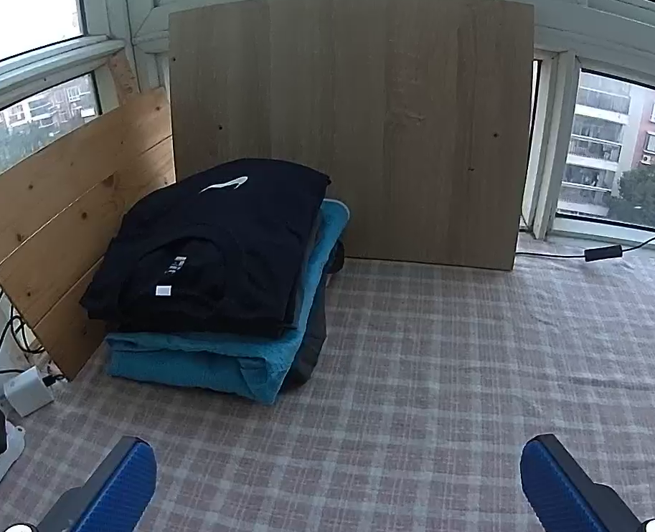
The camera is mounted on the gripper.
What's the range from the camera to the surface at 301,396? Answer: Approx. 48.6 cm
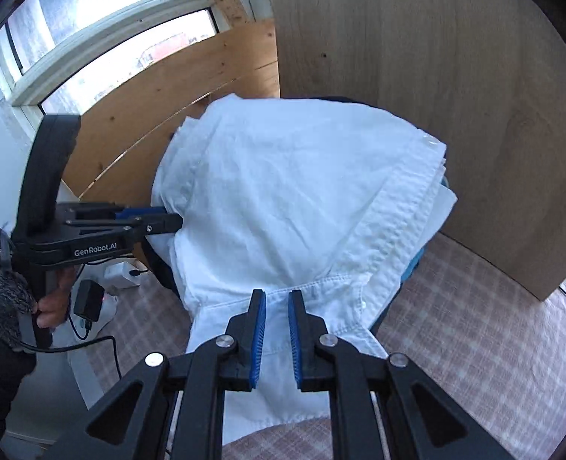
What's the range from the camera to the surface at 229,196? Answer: Approx. 15.5 cm
